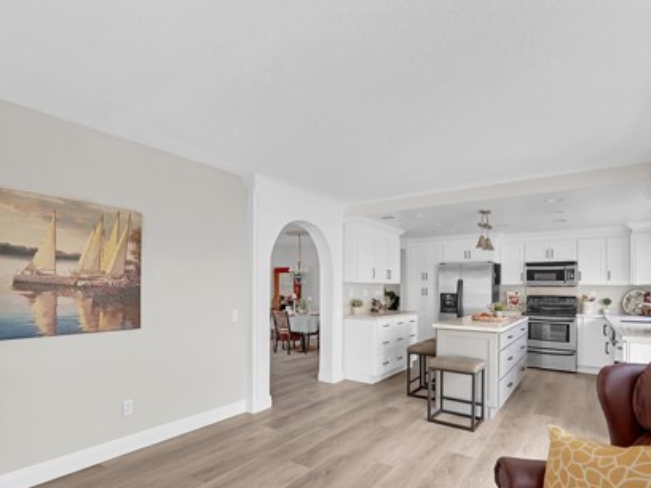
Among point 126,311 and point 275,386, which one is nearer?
point 126,311

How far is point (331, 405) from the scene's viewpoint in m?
3.99

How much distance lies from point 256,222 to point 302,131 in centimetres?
135

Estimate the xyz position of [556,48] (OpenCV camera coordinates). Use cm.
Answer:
(113, -94, 193)

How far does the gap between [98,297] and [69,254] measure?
1.18ft

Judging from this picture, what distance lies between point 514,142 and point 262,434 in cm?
324

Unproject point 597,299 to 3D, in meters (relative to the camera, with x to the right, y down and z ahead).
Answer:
(4.51, 0.94, 6.08)

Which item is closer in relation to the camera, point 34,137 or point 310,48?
point 310,48

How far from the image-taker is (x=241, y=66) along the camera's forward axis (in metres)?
2.14

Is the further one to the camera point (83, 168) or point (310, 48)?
point (83, 168)

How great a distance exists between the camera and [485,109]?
8.34 ft

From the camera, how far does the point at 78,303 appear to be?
269 cm

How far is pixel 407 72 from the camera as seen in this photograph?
216 centimetres

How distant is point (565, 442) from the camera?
1216mm

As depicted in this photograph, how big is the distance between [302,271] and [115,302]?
6.55 meters

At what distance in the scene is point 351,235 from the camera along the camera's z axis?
553 centimetres

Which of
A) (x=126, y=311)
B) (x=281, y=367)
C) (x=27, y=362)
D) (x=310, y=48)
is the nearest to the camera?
(x=310, y=48)

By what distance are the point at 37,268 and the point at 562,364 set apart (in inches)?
261

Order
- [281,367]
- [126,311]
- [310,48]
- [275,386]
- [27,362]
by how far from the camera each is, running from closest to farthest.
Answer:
[310,48] → [27,362] → [126,311] → [275,386] → [281,367]

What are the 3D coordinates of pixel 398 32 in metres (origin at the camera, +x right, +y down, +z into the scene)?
(0.34, -0.96, 1.85)

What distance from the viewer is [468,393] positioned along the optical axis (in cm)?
370

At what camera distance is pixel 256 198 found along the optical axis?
13.2ft

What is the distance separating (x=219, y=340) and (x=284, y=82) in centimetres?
245
